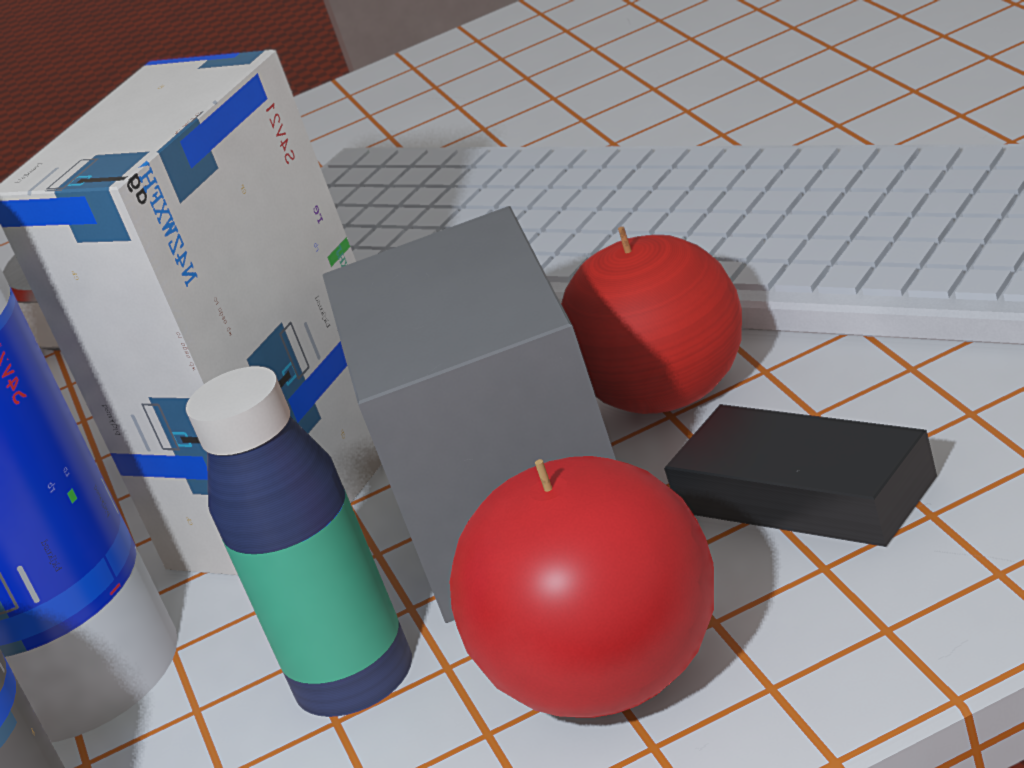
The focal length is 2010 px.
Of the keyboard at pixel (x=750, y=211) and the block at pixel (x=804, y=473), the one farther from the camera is the keyboard.
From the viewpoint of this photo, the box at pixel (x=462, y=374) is 65.3 cm away.
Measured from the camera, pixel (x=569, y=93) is 106.1 cm away.
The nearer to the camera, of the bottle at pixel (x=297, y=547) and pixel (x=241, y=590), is the bottle at pixel (x=297, y=547).
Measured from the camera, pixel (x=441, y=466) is 66.7 cm away.
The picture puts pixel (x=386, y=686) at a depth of 67.1 cm.
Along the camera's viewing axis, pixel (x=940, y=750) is 58.9 cm out.
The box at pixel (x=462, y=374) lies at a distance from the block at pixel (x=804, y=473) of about 12.1 cm.
